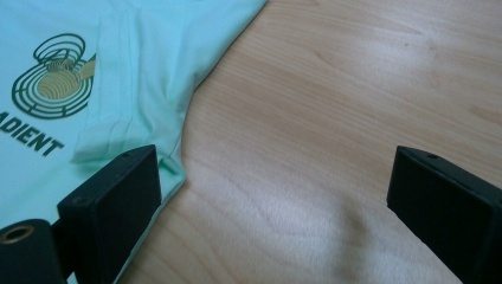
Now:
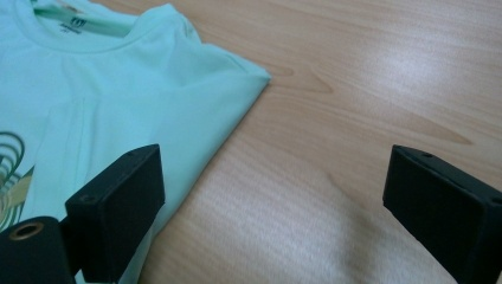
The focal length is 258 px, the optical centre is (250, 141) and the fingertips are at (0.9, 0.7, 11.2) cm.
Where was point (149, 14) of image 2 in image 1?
out of view
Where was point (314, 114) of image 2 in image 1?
[305, 19]
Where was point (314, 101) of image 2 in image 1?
[305, 11]
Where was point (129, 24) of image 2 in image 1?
out of view
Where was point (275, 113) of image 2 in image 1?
[275, 19]
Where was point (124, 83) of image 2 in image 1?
out of view
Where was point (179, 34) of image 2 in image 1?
out of view
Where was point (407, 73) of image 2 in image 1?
out of view
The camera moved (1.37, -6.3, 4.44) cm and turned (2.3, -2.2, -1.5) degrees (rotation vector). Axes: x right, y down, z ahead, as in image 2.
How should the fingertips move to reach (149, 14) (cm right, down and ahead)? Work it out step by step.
Match in image 1: out of view, so can't triangulate
Depth ≈ 16.5 cm
Right of the camera = (x - centre x) * depth / focal length = (149 - 250) * 16.5 / 258 = -6.5 cm
Down from the camera = (y - centre y) * depth / focal length = (14 - 141) * 16.5 / 258 = -8.1 cm
Offset = (right, down, depth) - fingertips = (-6.5, -8.1, 16.5) - (0.9, 0.7, 11.2) = (-7.4, -8.8, 5.3) cm
Between the fingers? no
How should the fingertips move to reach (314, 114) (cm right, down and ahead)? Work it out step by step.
Match in image 1: (305, 19)
Lens distortion: small
With the camera's turn undone = (305, 19) rotated by (-2.3, 2.2, 1.5) degrees = (317, 32)
Disparity in y = 32 - 114 = -82 px
Pixels from centre = 32 - 141 = -109 px
Depth = (focal length * move down - pixels from centre * move ahead) / disparity = (258 * (-6.3) - (-109) * 4.44) / (-82) = (-1625.4 - (-483.96)) / (-82) = -1141.44 / (-82) = 13.9 cm
Right of the camera = (x - centre x) * depth / focal length = (314 - 250) * 13.9 / 258 = 3.4 cm
Down from the camera = (y - centre y) * depth / focal length = (114 - 141) * 13.9 / 258 = -1.5 cm
Offset = (right, down, depth) - fingertips = (3.4, -1.5, 13.9) - (0.9, 0.7, 11.2) = (2.5, -2.2, 2.7) cm
Between the fingers? no
